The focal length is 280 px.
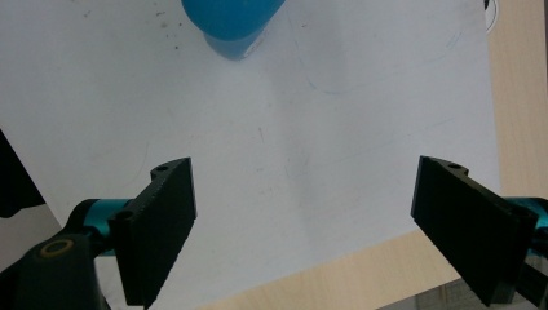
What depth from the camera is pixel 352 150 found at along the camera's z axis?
31.4 centimetres

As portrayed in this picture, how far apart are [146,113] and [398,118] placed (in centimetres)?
26.8

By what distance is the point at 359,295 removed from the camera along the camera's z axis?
36.1 centimetres

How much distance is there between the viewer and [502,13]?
0.973 ft

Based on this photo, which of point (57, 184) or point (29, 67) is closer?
point (29, 67)

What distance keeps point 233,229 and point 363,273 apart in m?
0.176

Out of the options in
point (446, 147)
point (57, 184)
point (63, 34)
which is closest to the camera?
point (63, 34)

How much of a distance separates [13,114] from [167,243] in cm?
29.6

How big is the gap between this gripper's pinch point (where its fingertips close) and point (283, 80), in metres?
0.195

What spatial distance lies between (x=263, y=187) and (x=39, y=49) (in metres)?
0.251

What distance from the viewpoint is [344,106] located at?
0.991 ft

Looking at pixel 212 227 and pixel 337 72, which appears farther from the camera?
pixel 212 227

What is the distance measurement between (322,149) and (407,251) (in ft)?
0.583

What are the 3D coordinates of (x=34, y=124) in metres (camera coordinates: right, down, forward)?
(-0.234, -0.029, 0.272)

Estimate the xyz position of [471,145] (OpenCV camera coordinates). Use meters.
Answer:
(0.232, -0.011, 0.328)

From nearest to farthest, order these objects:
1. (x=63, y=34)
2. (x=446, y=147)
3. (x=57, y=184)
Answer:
(x=63, y=34)
(x=57, y=184)
(x=446, y=147)

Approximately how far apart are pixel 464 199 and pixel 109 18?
1.005ft

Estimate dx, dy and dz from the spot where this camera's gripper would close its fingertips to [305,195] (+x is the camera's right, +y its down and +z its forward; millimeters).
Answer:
(28, 40, 208)

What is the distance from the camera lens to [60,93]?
10.56 inches

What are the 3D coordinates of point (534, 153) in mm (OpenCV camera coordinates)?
(317, -2, 339)

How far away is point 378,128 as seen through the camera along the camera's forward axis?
12.27 inches

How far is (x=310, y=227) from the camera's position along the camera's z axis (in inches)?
12.96

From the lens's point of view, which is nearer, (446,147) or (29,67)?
(29,67)

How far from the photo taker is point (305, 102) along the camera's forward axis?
29.6cm

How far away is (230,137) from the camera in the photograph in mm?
296

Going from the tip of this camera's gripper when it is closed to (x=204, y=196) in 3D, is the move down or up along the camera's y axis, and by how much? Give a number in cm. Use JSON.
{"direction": "down", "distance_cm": 4.0}

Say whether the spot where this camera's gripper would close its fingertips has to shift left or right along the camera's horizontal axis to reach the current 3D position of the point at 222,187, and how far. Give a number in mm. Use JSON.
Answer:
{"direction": "left", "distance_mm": 64}
